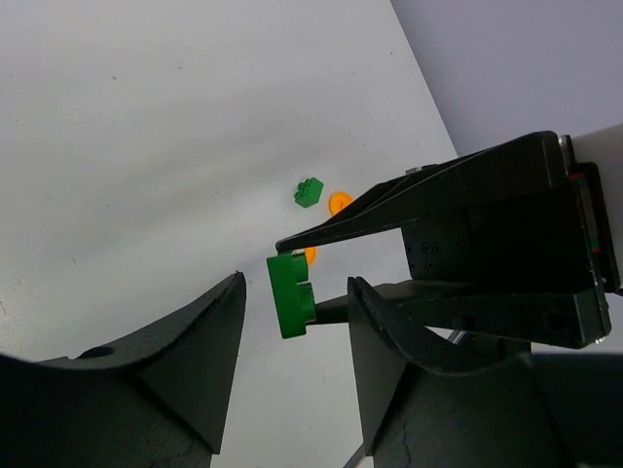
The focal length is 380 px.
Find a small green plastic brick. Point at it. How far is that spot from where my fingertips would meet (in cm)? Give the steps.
Where the fingertips would meet: at (294, 281), depth ≈ 14.9 cm
Small green plastic brick: at (310, 189), depth ≈ 51.3 cm
Forward = object depth − fingertip depth = 51.3 − 14.9 = 36.4 cm
Right of the fingertips ≈ 0.6 cm
Down from the fingertips ≈ -8.0 cm
Straight-line distance = √(forward² + right² + down²) = √(36.4² + 0.6² + (-8.0)²) = 37.3 cm
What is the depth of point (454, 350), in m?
0.077
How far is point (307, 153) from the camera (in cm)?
56.2
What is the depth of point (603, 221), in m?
0.139
